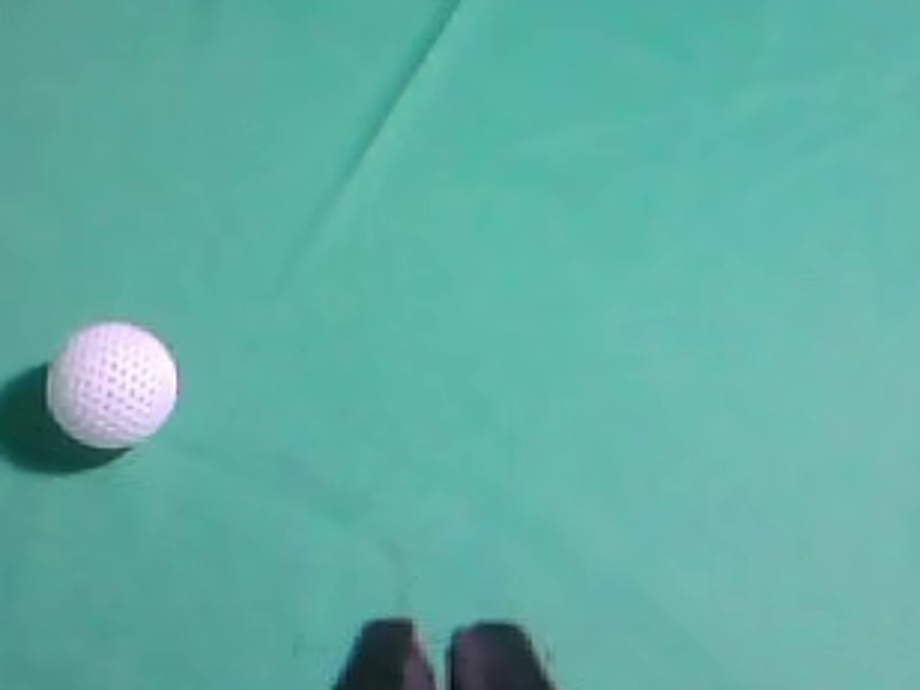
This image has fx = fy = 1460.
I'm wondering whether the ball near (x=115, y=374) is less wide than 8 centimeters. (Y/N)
Y

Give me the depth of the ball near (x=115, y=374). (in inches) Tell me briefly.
The estimated depth of the ball near (x=115, y=374) from the camera is 18.0 inches.

